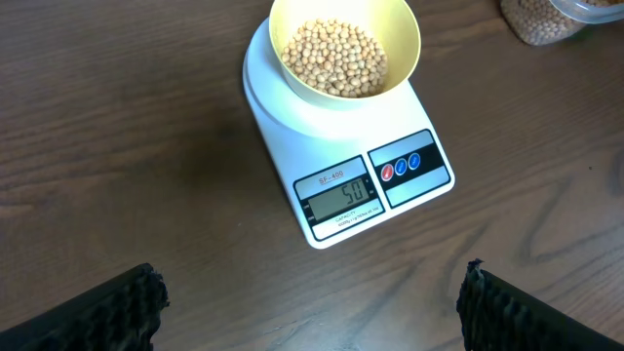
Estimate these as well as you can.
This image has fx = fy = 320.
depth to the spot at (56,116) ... 27.8 centimeters.
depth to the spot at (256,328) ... 25.5 centimeters.
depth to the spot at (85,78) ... 29.0 centimeters.
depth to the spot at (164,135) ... 28.6 centimeters.
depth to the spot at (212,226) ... 27.1 centimeters.
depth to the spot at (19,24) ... 29.5 centimeters.
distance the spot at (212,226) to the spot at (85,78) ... 18.4 centimeters.
